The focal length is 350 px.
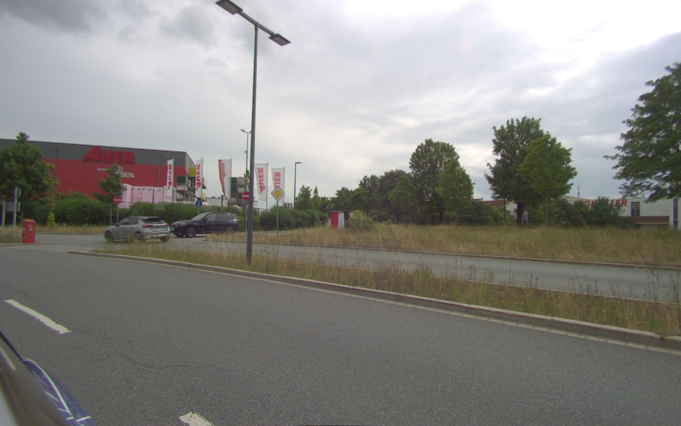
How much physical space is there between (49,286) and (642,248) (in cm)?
1635

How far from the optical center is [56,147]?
51.8m

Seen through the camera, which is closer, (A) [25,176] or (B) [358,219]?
(B) [358,219]

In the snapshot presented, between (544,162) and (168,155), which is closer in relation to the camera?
(544,162)

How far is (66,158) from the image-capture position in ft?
171

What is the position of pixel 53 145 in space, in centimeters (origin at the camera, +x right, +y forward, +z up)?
(-4107, 5166, 943)

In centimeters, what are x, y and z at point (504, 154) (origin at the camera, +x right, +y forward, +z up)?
(1815, 3788, 591)

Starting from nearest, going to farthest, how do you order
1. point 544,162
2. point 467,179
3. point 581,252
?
point 581,252 < point 544,162 < point 467,179

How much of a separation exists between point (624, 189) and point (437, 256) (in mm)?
22259

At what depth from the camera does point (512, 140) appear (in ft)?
122

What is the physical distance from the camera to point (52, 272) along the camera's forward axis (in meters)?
9.35

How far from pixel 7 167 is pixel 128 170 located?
58.3ft

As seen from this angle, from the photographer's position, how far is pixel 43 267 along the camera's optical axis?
10.2m

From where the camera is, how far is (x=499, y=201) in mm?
37691

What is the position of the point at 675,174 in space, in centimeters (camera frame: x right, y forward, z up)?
(2020, 2102, 213)

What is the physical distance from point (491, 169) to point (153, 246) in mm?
35251

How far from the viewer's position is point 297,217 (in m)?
40.7

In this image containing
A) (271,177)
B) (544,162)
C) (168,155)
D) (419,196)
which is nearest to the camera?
(544,162)

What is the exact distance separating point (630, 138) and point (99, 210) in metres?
47.7

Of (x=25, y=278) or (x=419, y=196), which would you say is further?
(x=419, y=196)

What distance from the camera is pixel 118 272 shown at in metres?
8.97

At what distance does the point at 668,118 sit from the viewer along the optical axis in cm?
2237

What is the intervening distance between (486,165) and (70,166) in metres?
57.2
